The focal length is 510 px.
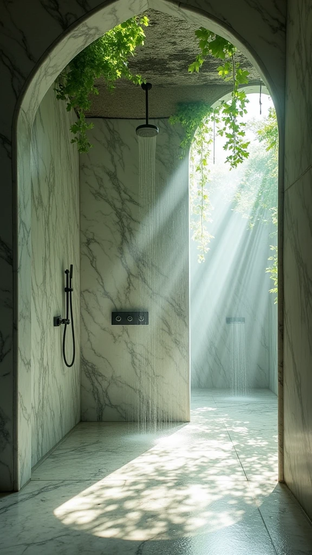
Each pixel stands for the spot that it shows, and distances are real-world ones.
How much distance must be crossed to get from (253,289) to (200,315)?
764 mm

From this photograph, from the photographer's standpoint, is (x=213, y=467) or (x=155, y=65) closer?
(x=213, y=467)

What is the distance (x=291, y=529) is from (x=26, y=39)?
2866 mm

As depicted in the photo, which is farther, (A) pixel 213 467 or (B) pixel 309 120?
(A) pixel 213 467

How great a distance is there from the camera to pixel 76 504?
2.60 m

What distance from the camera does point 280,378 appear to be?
2.91m

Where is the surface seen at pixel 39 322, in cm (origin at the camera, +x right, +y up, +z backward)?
(-78, -30, -338)

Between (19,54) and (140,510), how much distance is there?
2527 millimetres

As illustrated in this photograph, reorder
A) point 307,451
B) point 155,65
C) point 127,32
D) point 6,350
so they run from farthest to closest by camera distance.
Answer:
1. point 155,65
2. point 127,32
3. point 6,350
4. point 307,451

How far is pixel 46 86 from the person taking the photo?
3.05 m

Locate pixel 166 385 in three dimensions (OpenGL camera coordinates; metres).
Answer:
(0.09, -0.97, -4.55)

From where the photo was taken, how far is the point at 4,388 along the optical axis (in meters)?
2.81

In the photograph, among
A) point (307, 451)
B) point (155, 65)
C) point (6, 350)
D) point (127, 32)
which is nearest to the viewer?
point (307, 451)

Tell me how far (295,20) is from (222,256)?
4.20 metres

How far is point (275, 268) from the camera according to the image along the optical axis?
218 inches

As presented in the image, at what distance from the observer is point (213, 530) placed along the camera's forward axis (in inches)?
89.5

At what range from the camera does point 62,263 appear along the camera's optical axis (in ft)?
13.2

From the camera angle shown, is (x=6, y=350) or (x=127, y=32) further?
(x=127, y=32)

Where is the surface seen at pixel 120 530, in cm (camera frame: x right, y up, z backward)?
(-16, -115, -229)

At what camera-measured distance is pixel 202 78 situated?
4.43m

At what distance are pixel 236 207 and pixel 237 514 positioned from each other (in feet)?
15.9

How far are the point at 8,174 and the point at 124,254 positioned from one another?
6.29ft

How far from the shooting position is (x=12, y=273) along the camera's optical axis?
9.28 feet
